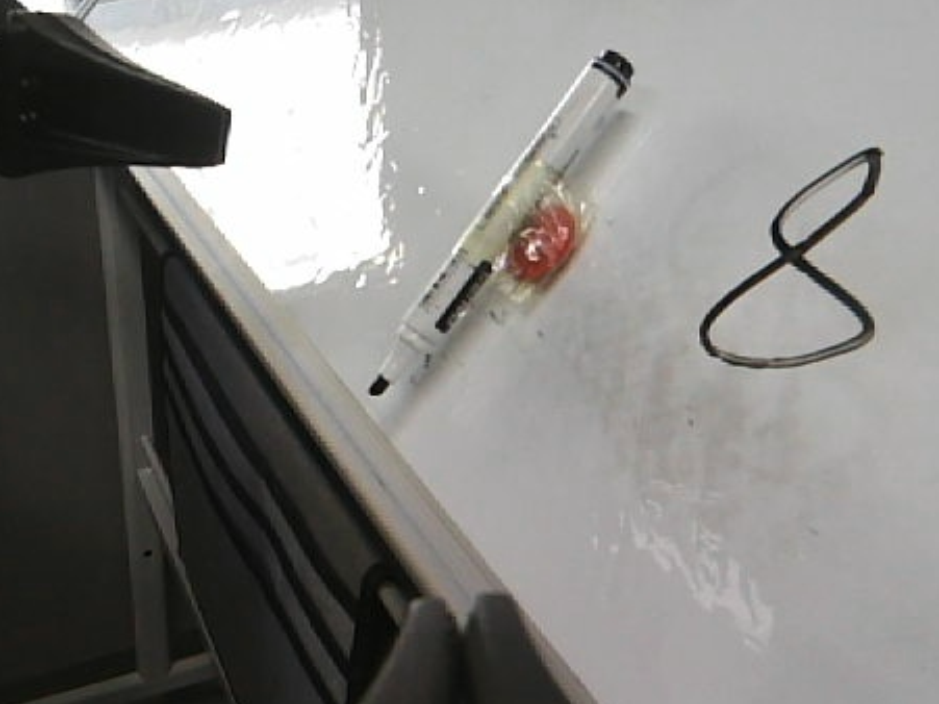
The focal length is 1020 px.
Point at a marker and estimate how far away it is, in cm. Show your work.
Location: (579, 119)
Endpoints: (375, 394), (623, 58)
Apparent size = √((623 - 375)² + (394 - 58)²) = 418 px
Physical size ≈ 14.3 cm
Depth = focal length · physical size / apparent size = 1020 · 14.3 / 418 = 34.9 cm
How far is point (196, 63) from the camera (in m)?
0.66
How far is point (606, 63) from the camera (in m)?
0.34
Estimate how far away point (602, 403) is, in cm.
30.9
